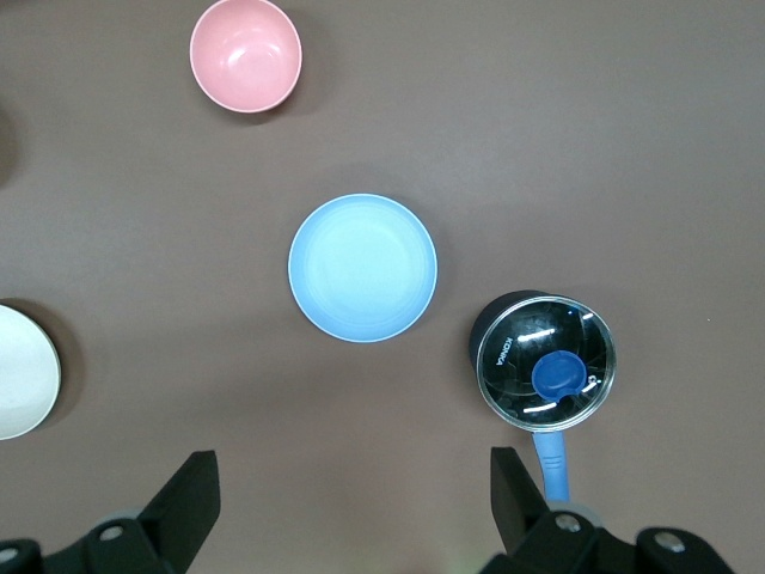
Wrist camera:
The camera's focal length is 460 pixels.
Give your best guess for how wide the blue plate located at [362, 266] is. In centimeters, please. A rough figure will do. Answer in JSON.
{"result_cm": 20}
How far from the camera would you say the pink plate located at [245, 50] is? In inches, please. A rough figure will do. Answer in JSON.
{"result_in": 24}
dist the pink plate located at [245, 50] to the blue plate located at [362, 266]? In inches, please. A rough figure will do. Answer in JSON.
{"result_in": 13}
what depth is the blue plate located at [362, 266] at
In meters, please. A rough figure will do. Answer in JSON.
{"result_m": 0.64}
